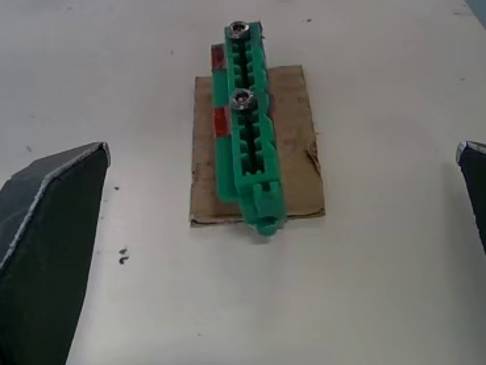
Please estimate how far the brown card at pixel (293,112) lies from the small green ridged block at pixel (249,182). 30 millimeters.
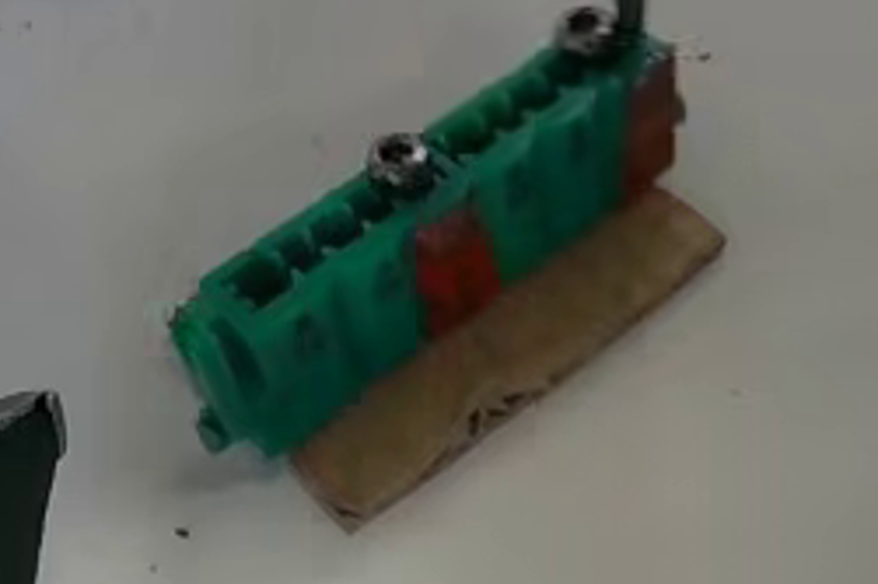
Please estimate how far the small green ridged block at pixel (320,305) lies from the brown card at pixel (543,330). 22 millimeters.
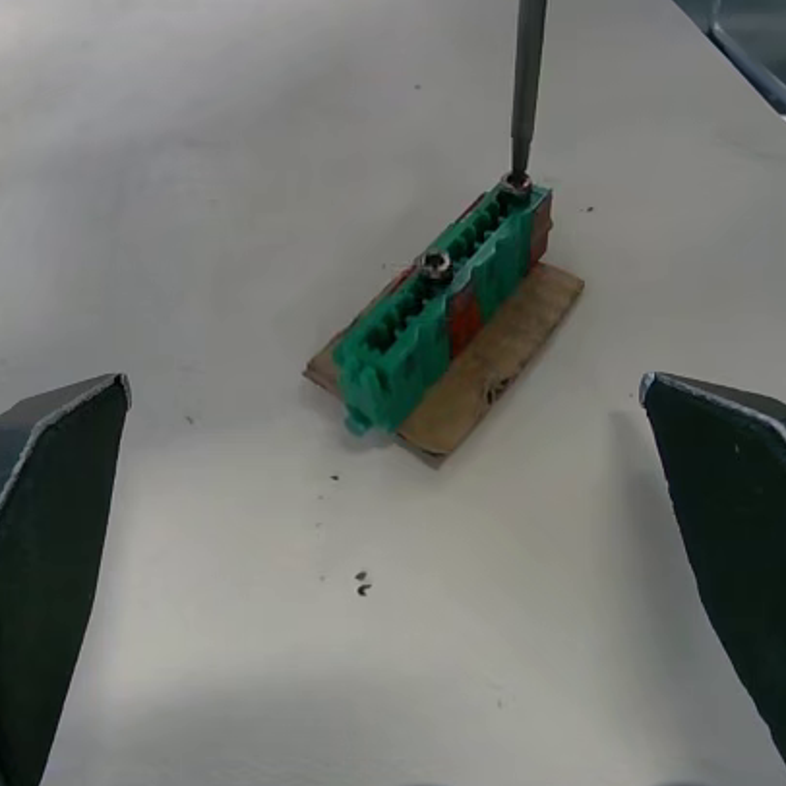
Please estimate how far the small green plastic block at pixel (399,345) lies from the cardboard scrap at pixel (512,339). 25 millimeters.
